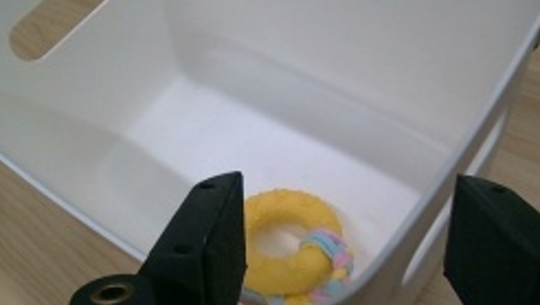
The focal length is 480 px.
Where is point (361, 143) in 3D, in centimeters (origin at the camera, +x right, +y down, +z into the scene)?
(6.0, -0.6, 31.2)

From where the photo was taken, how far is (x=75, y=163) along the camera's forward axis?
334 mm

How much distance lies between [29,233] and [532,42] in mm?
334

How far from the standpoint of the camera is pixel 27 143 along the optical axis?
0.29 meters

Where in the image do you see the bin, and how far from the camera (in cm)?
[339, 31], 30.0 cm

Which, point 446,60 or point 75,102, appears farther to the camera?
point 75,102

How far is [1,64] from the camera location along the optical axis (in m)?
0.28

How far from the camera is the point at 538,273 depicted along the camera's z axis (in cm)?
6.8

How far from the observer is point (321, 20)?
0.30 metres

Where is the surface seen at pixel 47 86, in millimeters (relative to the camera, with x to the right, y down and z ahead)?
(-137, -40, 311)

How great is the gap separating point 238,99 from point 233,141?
0.04m

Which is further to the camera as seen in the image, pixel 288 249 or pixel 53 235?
pixel 53 235

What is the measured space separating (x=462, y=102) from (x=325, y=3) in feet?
0.32

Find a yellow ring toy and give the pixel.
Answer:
(284,251)

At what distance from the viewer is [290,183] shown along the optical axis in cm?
31.2

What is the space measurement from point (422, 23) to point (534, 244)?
200 mm

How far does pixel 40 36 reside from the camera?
1.530 feet

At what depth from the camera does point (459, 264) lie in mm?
95
